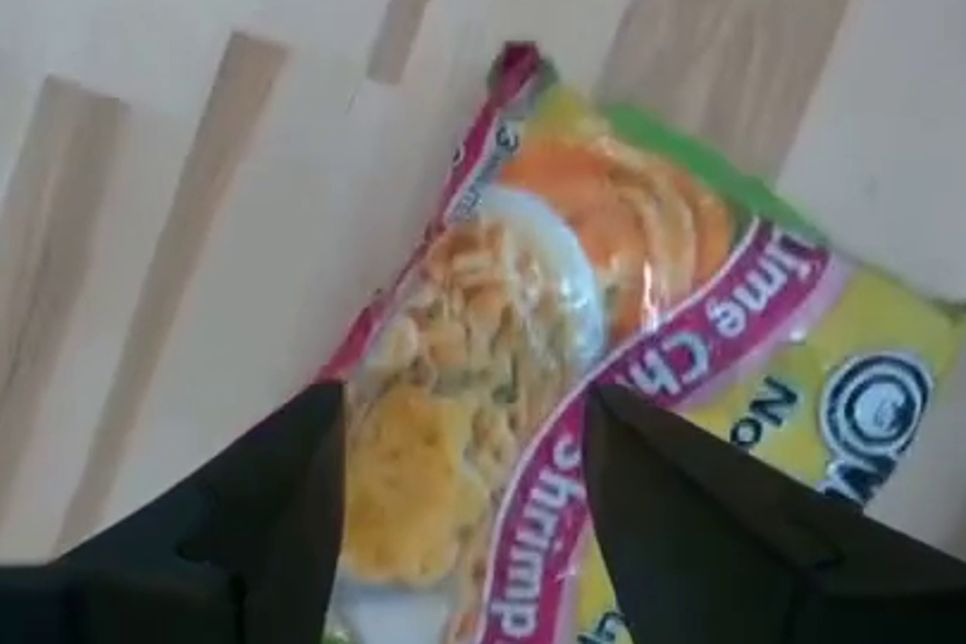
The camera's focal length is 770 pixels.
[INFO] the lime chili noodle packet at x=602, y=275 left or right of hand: Right
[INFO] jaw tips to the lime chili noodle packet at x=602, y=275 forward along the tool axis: 0.036 metres
